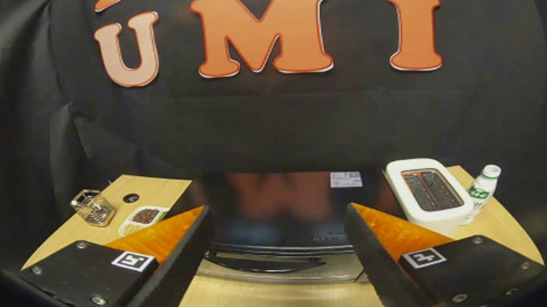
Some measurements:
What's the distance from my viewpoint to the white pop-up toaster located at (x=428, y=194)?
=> 0.421 meters
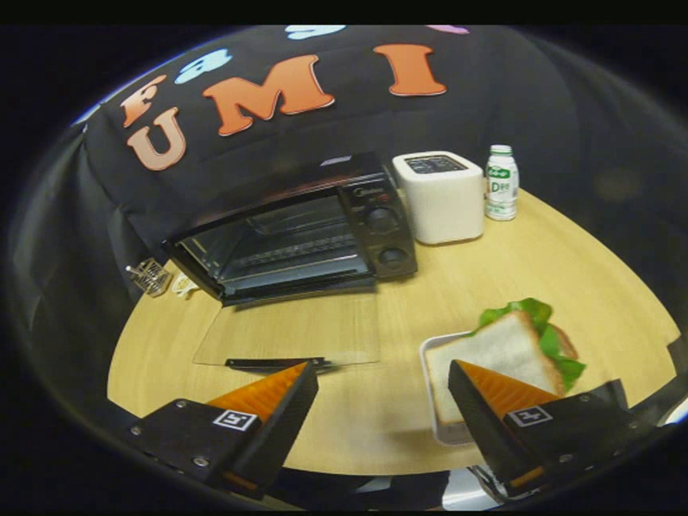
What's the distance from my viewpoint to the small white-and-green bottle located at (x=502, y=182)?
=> 0.390 meters
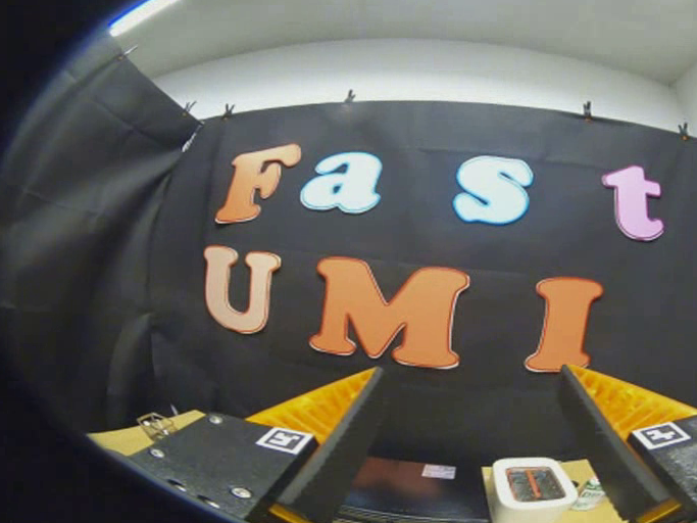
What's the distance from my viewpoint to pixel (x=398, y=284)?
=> 0.789 meters
